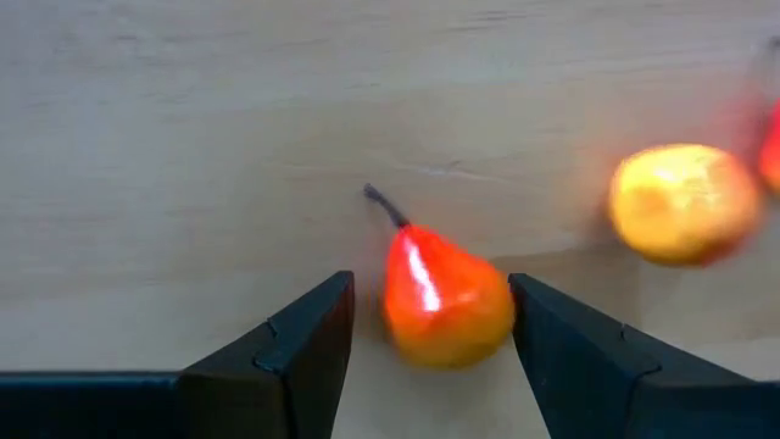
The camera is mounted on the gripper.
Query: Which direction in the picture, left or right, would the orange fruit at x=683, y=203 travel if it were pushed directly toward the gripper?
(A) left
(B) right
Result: (A) left
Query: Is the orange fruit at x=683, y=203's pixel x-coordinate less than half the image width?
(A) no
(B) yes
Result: (A) no
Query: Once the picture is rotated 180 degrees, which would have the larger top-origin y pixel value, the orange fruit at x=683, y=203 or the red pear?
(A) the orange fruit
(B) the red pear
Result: (A) the orange fruit
